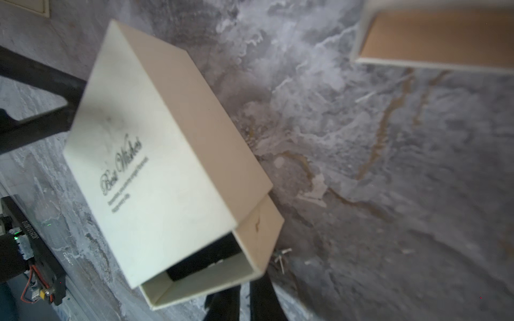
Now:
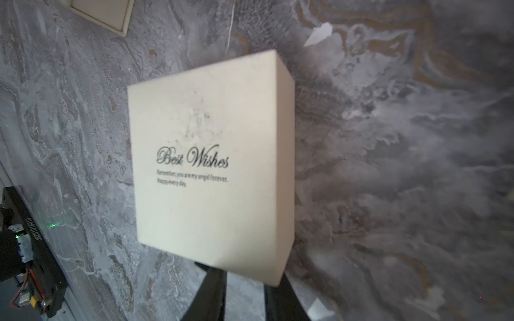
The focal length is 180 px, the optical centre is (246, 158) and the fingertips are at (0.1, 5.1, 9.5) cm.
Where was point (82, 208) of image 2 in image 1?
[58, 197]
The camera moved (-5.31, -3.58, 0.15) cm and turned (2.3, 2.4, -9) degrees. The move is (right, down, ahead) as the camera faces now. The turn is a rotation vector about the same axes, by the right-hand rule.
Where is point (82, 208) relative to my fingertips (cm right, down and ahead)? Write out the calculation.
Same point in image 1: (58, 197)
Lens distortion: small
With the camera's turn undone = (58, 197) rotated by (-2.3, -2.4, 9) degrees = (36, 174)
Parallax in x = 36 - 82 = -46 px
Pixels from centre = 36 - 246 = -210 px
Depth = (focal length × move right - pixels from centre × move ahead) / parallax = (180 × (-5.31) - (-210) × 0.15) / (-46) = (-955.8 - (-31.5)) / (-46) = -924.3 / (-46) = 20.1 cm
Right of the camera ≈ -18.4 cm
Down from the camera ≈ 5.2 cm
Offset = (right, down, depth) - fingertips = (-18.4, 5.2, 20.1) - (0.1, 5.1, 9.5) = (-18.5, 0.1, 10.6) cm
Between the fingers? no
